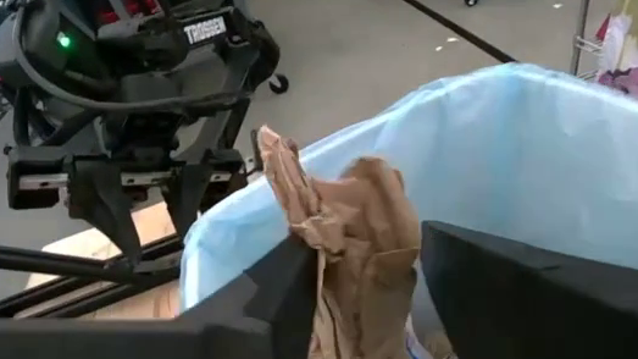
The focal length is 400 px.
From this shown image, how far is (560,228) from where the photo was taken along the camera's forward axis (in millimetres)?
254

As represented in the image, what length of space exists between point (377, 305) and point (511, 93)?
0.605 ft

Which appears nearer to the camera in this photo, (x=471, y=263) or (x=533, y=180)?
(x=471, y=263)

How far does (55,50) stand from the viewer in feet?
0.979

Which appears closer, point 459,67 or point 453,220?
point 453,220

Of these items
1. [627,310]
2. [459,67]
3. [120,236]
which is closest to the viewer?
[627,310]

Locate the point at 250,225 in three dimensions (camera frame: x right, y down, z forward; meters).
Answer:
(-0.036, 0.024, 0.213)

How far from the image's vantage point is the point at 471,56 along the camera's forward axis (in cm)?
216.1

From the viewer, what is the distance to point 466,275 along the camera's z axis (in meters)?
0.079

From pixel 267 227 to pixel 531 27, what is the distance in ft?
8.227

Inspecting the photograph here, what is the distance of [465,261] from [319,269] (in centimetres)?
3.4

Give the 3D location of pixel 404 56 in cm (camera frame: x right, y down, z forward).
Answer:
(52.0, -74.6, 236.9)

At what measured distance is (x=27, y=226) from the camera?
213.5 centimetres

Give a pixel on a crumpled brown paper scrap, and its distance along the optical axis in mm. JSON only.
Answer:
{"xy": [355, 241], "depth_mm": 98}

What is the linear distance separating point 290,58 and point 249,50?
2307 millimetres

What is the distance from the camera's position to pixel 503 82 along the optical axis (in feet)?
0.763

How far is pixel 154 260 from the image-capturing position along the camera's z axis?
58.1 centimetres

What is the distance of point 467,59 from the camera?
7.064ft
